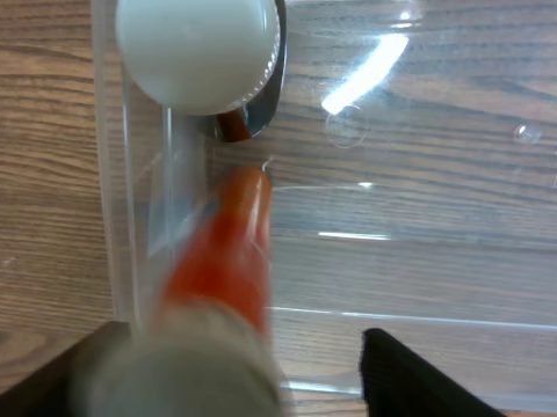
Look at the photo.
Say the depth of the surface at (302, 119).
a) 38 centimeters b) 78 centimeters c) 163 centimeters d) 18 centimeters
d
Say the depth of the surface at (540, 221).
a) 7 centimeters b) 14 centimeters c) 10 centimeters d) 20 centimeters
d
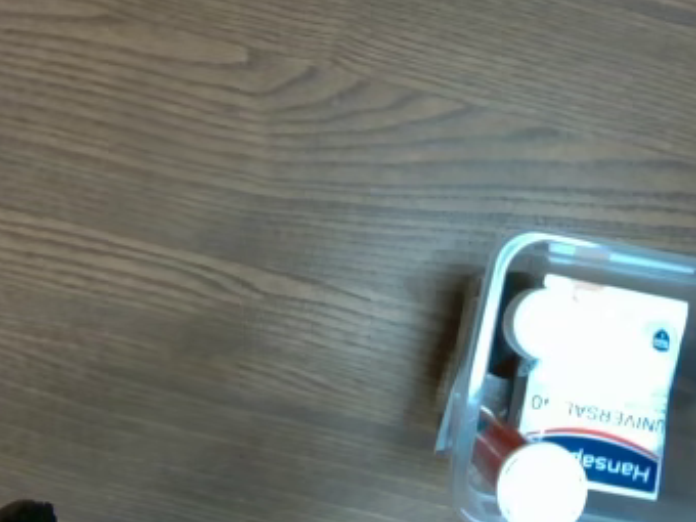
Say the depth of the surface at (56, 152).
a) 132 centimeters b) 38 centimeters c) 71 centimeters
b
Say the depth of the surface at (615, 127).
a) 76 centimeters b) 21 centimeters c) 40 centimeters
c
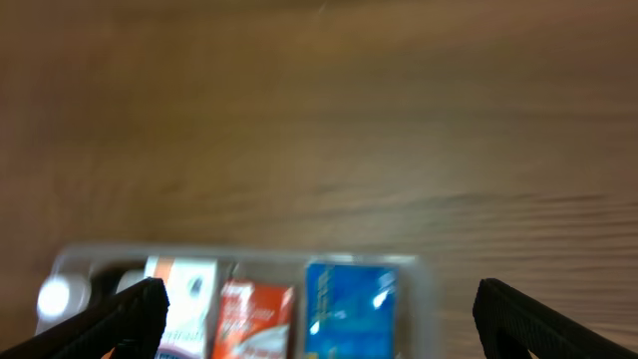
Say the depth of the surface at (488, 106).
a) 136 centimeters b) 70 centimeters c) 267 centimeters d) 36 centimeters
d
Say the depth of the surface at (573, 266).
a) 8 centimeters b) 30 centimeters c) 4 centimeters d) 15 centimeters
b
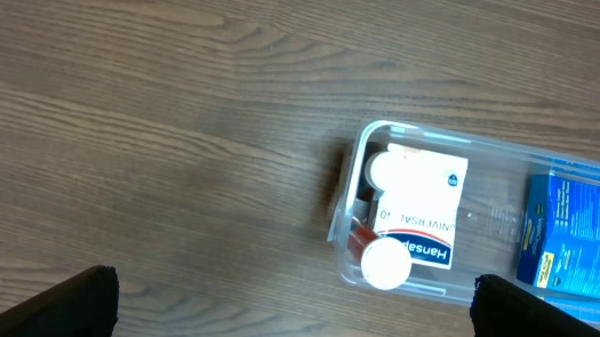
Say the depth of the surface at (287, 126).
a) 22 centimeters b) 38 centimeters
b
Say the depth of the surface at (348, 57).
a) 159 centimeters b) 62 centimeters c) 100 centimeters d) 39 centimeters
d
